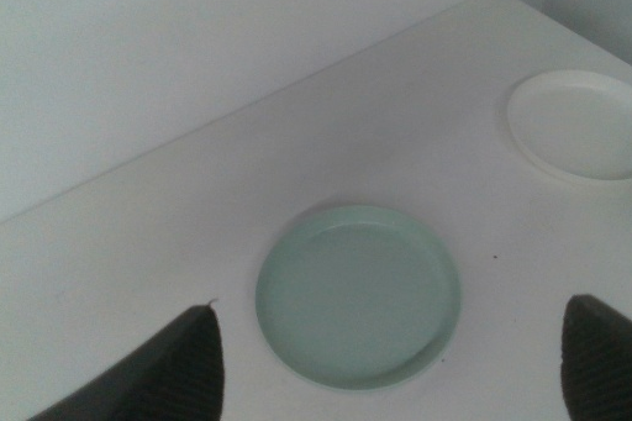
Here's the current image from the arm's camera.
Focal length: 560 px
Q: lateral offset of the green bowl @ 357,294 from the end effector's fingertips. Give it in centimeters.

Left 1.8cm.

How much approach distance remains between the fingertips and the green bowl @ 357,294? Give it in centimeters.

36.7cm.

